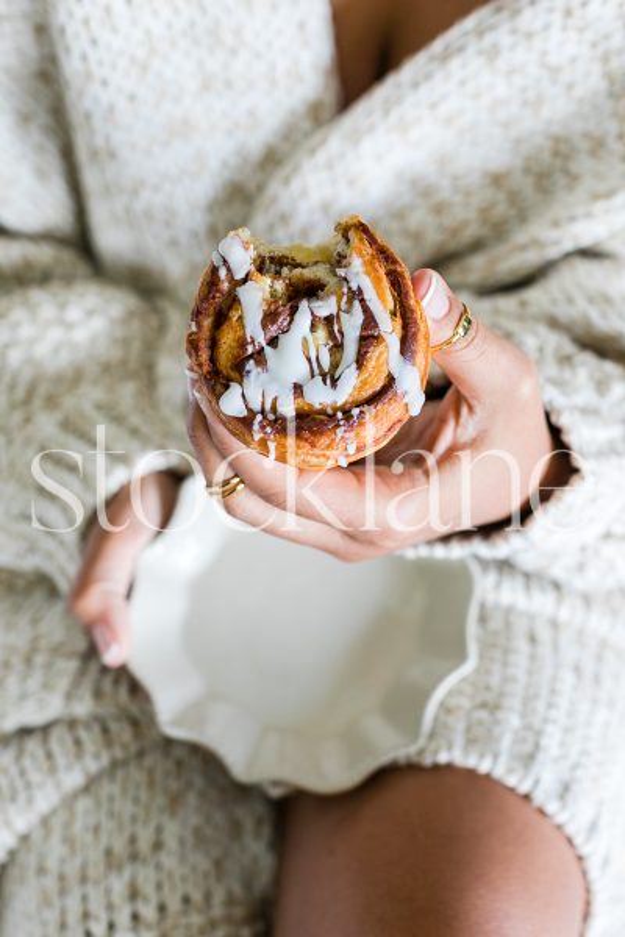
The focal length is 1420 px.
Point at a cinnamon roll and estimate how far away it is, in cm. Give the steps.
Location: (311, 345)
Opposite edges: (208, 270), (414, 414)
Size in pixels = √((414 − 208)² + (414 − 270)²) = 251 px
Physical size ≈ 8.5 cm
Distance = focal length × physical size ÷ size in pixels = 1420 × 8.5 ÷ 251 = 48.1 cm
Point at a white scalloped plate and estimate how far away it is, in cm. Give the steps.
Location: (296, 648)
Opposite edges: (133, 614), (452, 683)
Size in pixels = √((452 − 133)² + (683 − 614)²) = 326 px
Physical size ≈ 15.5 cm
Distance = focal length × physical size ÷ size in pixels = 1420 × 15.5 ÷ 326 = 67.5 cm
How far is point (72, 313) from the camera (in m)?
0.728
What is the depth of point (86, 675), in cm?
68.4
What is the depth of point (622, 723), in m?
0.661
